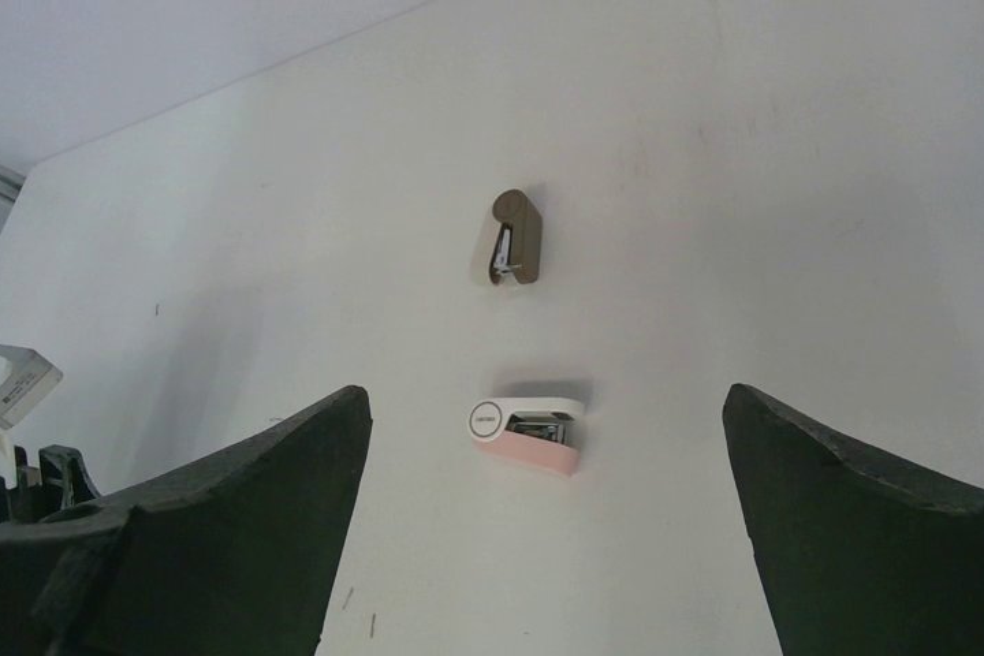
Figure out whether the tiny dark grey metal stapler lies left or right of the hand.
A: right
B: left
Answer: B: left
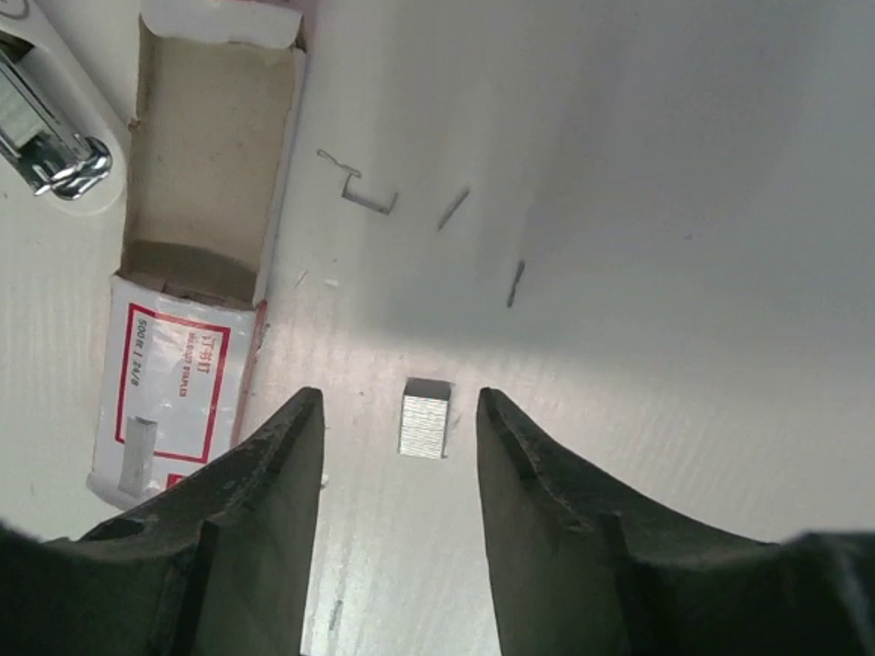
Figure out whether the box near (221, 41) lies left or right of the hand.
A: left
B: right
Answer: A: left
